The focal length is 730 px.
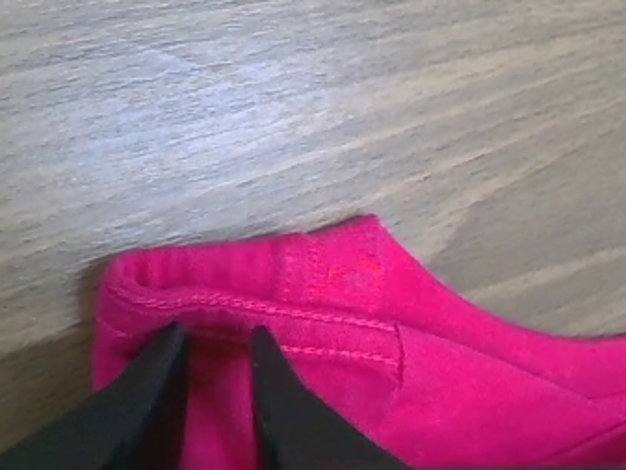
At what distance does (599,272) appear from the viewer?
0.225 metres

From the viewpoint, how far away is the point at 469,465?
193mm

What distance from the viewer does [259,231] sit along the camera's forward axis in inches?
6.37

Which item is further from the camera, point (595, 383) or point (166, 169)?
point (595, 383)

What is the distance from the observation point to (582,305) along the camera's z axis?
0.222 metres

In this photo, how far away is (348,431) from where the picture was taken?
9.0 centimetres

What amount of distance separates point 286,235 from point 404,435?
0.195 feet

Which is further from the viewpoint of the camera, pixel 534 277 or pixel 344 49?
pixel 534 277

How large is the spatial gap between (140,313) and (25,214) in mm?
29

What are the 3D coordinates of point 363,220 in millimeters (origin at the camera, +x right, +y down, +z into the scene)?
(11, -3, 173)

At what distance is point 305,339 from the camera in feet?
0.519

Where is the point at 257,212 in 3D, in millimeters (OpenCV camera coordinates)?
(-13, -5, 161)

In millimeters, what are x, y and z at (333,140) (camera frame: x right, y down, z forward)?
(4, -22, 170)

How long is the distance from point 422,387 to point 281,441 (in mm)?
96

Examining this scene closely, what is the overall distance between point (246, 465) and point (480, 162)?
9.8 cm

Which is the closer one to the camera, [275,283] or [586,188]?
[275,283]

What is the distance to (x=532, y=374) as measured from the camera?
0.658 feet

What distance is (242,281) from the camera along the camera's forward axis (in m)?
0.152

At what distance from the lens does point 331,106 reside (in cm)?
16.9

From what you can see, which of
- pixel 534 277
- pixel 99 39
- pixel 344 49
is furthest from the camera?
pixel 534 277

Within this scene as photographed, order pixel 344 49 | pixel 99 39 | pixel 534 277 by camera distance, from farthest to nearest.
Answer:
1. pixel 534 277
2. pixel 344 49
3. pixel 99 39

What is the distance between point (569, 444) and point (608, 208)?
70 millimetres

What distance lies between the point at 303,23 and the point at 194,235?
0.176 feet
